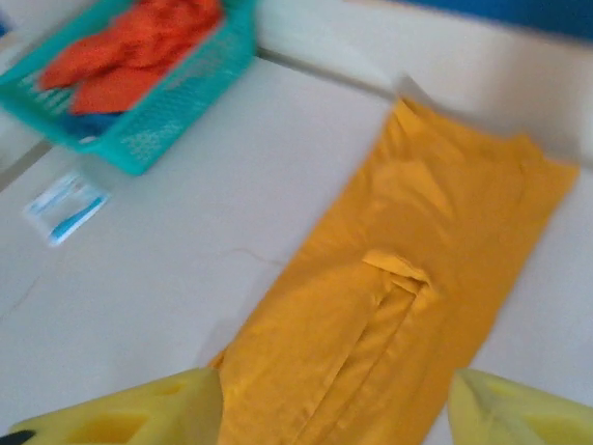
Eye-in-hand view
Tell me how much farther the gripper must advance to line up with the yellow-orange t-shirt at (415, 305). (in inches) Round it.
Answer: 11
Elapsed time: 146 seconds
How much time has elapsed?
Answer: 146 seconds
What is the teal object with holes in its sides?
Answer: A plastic basket
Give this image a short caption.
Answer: Folded garment beside a laundry basket
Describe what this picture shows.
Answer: A folded yellow-orange garment lies on a white surface between two yellow gripper fingers, with a teal basket holding red-orange cloth and a small clear packet nearby.
